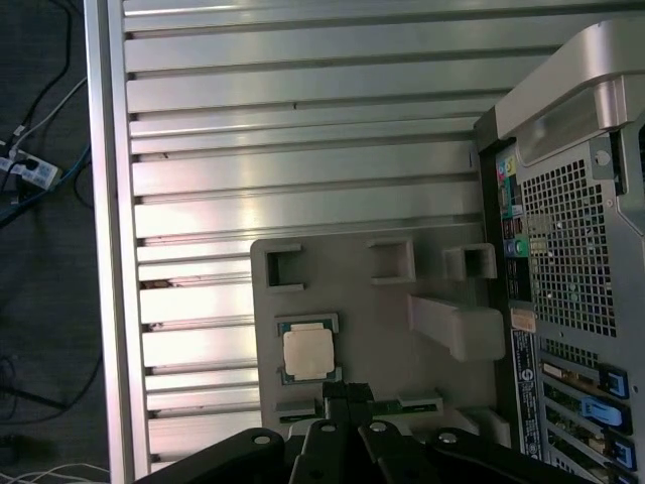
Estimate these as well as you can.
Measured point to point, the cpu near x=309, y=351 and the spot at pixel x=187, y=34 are thirteen inches apart.
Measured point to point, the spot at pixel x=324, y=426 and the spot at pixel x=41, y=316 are fifty-three inches apart.
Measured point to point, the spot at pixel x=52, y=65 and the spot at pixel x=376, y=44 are forty-eight inches apart.
